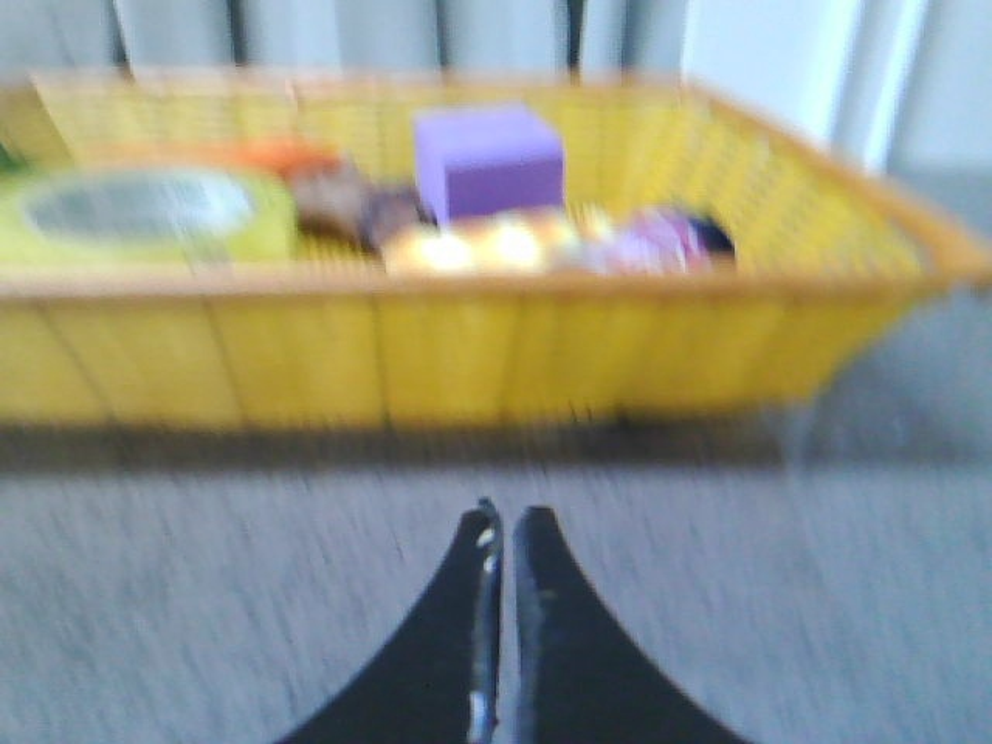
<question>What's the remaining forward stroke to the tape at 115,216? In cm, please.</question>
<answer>22.7 centimeters ahead.</answer>
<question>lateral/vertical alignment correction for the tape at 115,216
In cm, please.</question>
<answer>The offset is 16.1 centimeters to the left and 1.3 centimeters up.</answer>
